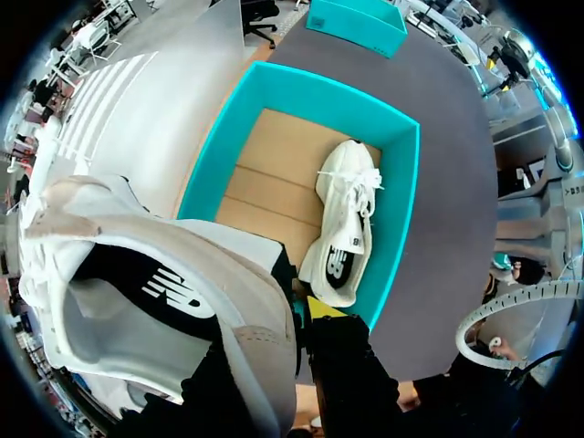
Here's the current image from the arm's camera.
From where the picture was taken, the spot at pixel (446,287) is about 0.398 meters away.
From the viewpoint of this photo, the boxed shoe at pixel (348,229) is 0.266 meters away.
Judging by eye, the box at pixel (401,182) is 0.273 meters from the camera.
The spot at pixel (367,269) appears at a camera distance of 0.303 meters.
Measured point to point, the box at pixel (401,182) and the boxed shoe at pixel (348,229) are 0.126 meters apart.
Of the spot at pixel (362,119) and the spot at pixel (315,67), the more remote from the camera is the spot at pixel (315,67).
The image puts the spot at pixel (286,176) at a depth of 0.361 meters.
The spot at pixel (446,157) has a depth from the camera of 0.409 meters.
